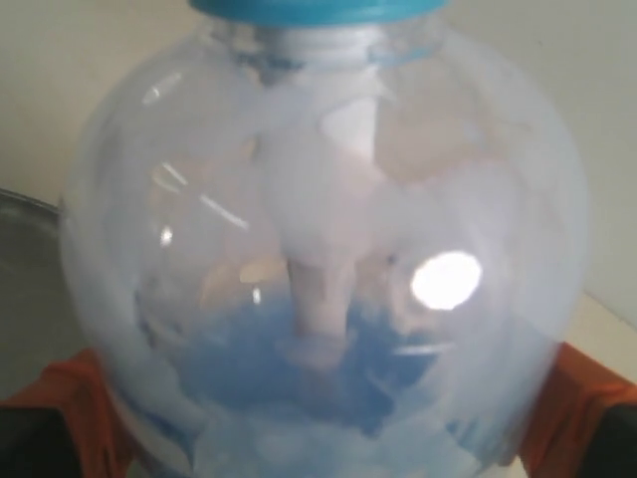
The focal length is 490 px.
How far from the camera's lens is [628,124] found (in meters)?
0.350

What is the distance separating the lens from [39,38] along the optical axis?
424mm

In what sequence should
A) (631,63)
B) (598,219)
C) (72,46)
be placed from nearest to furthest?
(631,63), (598,219), (72,46)

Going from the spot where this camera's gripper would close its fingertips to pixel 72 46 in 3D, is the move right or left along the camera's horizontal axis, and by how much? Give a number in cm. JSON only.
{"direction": "left", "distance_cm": 21.6}

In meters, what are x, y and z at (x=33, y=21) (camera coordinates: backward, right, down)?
(-0.439, -0.252, -0.176)

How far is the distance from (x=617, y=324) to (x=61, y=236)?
1.334ft

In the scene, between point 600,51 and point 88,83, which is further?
point 88,83

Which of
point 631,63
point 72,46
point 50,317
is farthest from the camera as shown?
point 72,46

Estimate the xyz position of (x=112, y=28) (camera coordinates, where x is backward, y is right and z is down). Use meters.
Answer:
(-0.483, -0.199, -0.186)

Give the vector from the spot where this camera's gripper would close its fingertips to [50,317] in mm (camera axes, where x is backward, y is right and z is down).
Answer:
(-122, -132, 14)

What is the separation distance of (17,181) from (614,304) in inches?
17.30

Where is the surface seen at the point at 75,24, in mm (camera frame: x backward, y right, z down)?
(-461, -225, -181)

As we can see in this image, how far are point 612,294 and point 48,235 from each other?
1.313ft

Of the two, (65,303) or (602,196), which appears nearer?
(65,303)

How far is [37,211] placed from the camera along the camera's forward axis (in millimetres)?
277

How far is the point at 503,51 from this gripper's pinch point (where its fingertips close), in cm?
35.2

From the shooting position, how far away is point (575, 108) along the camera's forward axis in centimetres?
37.0

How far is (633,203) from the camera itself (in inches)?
14.21

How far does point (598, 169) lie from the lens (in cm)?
37.1

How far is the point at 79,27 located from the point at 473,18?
0.354m

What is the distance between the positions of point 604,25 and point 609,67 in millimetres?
29

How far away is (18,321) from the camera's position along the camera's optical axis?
0.774 feet

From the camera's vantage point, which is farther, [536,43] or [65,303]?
[536,43]

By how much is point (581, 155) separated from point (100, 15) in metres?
0.458

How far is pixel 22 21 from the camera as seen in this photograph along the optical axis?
433 millimetres

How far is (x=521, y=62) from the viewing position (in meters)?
0.387
